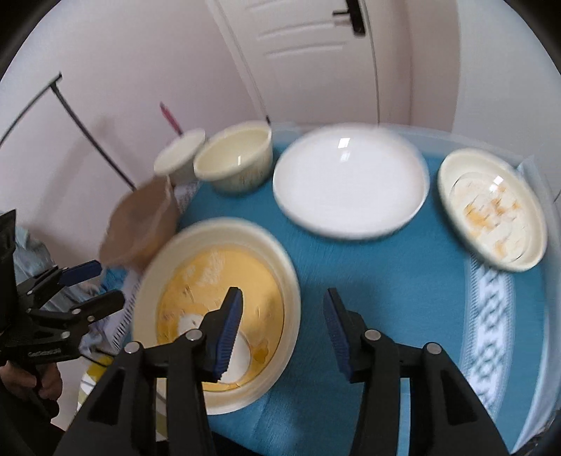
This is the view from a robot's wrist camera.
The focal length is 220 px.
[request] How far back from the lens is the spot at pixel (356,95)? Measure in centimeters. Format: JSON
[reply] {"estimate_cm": 95.9}
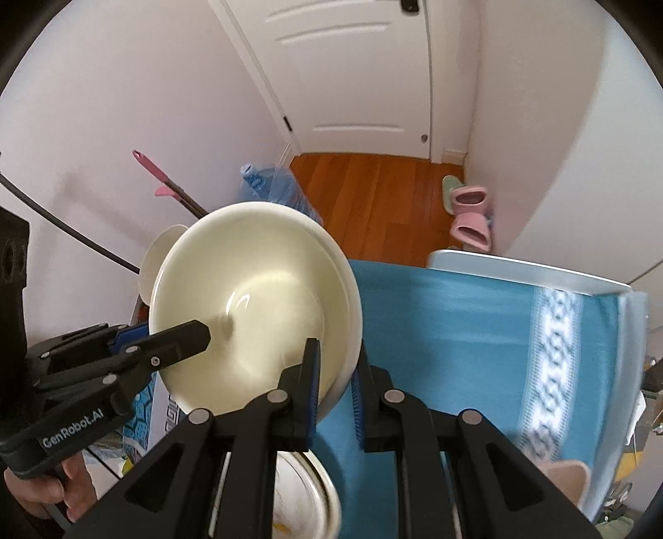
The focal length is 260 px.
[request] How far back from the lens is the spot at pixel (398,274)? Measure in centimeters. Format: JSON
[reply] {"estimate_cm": 24.5}
